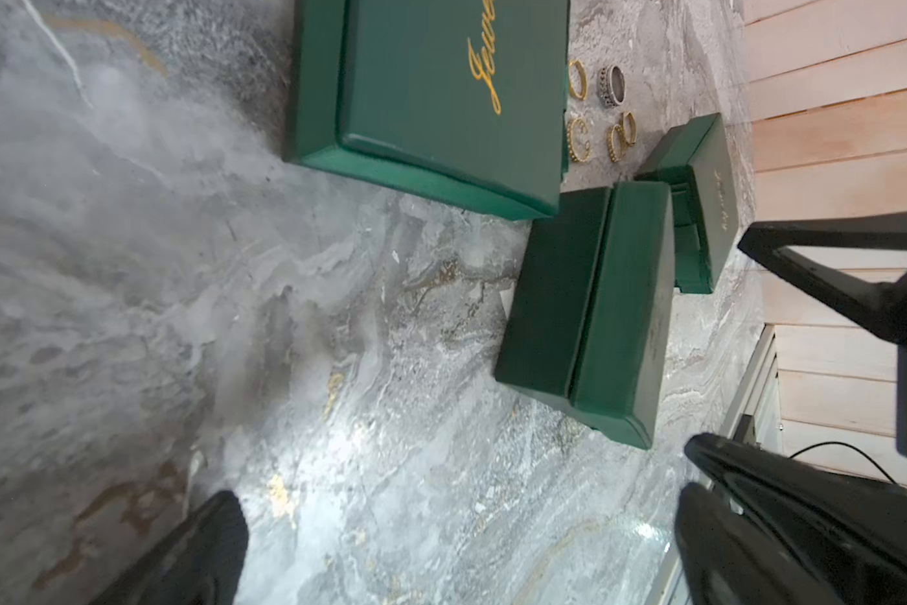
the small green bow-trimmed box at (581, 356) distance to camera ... 15.6 cm.
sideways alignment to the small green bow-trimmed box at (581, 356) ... Right: 4.4 cm.
